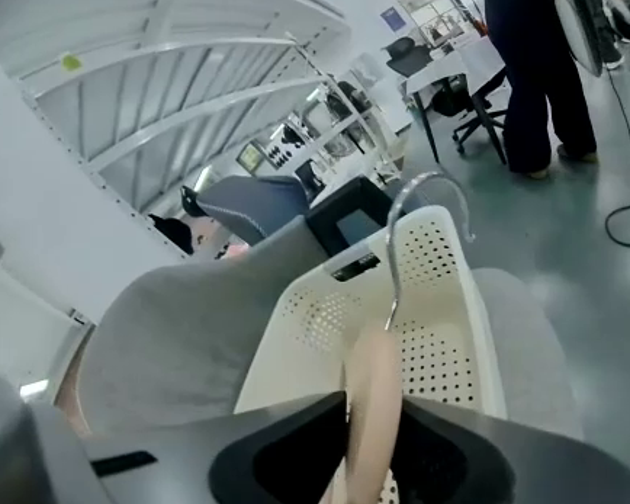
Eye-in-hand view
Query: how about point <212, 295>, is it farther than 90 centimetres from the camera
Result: no
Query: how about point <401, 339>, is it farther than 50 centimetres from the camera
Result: no
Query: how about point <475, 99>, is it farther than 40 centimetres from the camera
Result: yes
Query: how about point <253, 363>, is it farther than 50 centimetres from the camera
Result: no
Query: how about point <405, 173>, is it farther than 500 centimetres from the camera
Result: no
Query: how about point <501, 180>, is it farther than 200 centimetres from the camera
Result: no
